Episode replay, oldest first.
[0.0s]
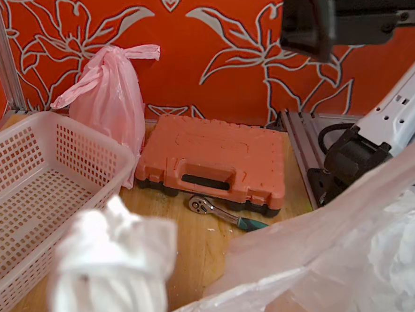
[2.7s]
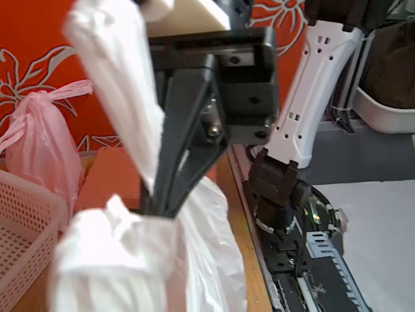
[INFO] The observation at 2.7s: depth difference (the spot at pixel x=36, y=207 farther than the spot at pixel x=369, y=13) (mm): 82
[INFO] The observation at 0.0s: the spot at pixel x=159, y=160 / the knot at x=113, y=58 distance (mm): 204
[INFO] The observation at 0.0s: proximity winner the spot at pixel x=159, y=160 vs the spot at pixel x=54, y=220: spot at pixel x=54, y=220
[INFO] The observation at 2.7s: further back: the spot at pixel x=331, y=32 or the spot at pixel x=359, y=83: spot at pixel x=359, y=83
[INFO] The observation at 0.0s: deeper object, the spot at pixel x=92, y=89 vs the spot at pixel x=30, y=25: spot at pixel x=30, y=25
